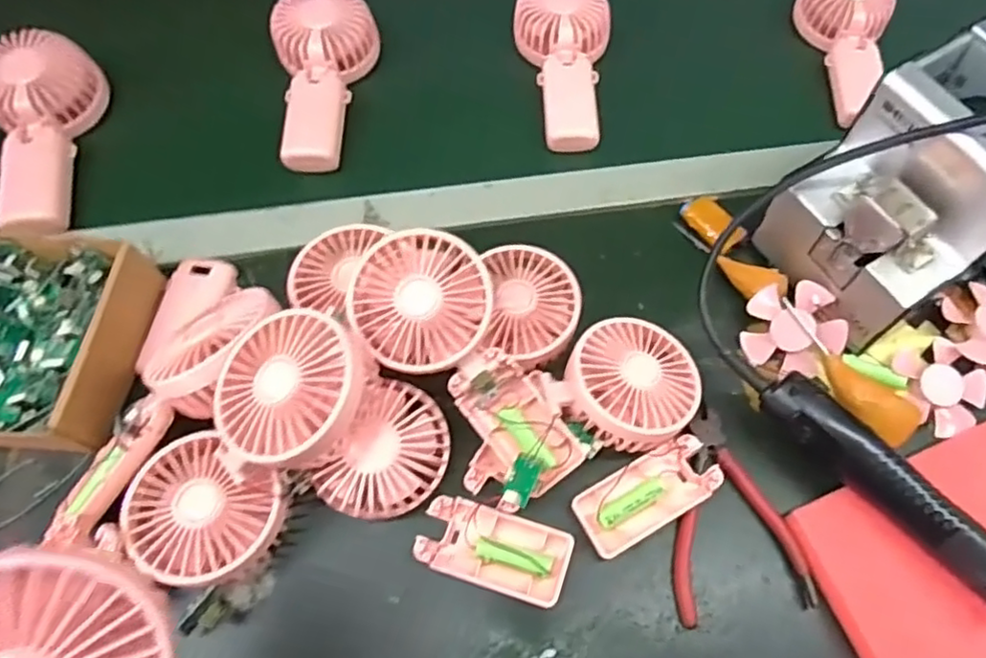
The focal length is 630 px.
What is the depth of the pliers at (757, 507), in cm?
43.2
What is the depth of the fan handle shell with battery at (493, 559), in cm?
40.8
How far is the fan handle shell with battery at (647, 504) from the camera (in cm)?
42.7
